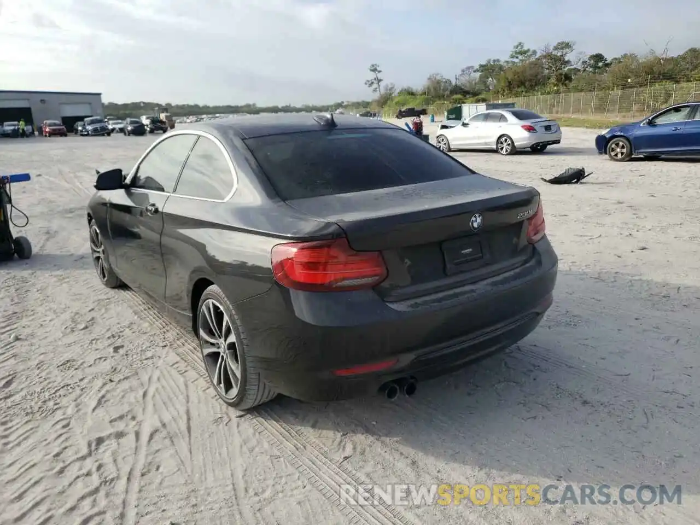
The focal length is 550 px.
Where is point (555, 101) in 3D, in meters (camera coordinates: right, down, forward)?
(16.32, -12.76, 43.94)

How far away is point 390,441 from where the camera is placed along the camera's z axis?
3.02 metres

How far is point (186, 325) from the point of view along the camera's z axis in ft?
12.2

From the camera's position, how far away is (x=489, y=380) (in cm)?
355

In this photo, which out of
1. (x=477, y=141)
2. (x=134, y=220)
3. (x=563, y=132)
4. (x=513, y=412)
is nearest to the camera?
(x=513, y=412)

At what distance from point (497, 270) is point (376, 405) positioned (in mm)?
1096

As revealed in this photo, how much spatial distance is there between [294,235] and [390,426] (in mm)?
1271

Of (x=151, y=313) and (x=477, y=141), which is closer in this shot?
(x=151, y=313)

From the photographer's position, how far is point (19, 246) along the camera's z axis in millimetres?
7031

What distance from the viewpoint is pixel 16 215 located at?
10.4 meters

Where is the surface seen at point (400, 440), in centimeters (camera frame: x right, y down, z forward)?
(28, 97, 302)

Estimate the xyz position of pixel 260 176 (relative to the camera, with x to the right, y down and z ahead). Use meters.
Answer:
(-0.51, -0.49, 3.16)

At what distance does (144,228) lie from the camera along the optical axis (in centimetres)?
416

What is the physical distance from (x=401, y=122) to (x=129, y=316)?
45.1 meters

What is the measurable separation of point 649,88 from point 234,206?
38183 millimetres

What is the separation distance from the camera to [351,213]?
9.06ft

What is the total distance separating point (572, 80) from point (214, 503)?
6223 centimetres

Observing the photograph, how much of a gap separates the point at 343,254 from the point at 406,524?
1.22 meters

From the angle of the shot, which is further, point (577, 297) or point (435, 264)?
point (577, 297)

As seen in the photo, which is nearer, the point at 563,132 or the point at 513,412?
the point at 513,412

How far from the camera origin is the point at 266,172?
3191 mm

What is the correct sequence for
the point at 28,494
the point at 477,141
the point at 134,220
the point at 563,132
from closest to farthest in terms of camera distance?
the point at 28,494 → the point at 134,220 → the point at 477,141 → the point at 563,132

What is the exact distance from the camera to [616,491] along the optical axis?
2531mm
